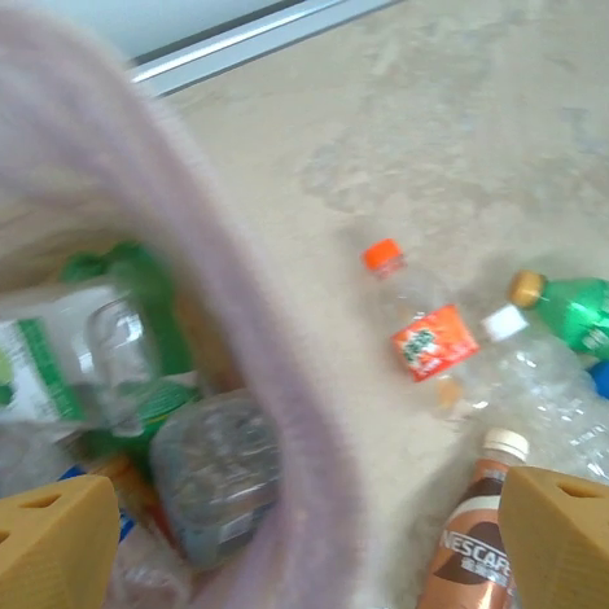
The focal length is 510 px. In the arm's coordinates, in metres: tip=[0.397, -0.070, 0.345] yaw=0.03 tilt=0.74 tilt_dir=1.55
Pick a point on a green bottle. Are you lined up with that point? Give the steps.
Green bottle: at (603, 318)
Going straight down, the gripper lands at: (283, 463)
Error right in the picture: about 0.246 m
Error up in the picture: about 0.111 m
Picture right, in the arm's axes = (cos(yaw), sin(yaw)) = (cos(0.03), sin(0.03)) = (1.000, 0.030)
Picture up, in the arm's axes = (-sin(yaw), cos(yaw)) = (-0.030, 1.000)
Move = error right * picture right + error up * picture up = 0.246 * (1.000, 0.030) + 0.111 * (-0.030, 1.000) = (0.243, 0.118) m
Target = tip + move = (0.397, -0.070) + (0.243, 0.118) = (0.640, 0.048) m
Distance to move = sqrt(0.243^2 + 0.118^2) = 0.270 m
Lined up (within 0.02 m)? 0.270 >= 0.02, so no
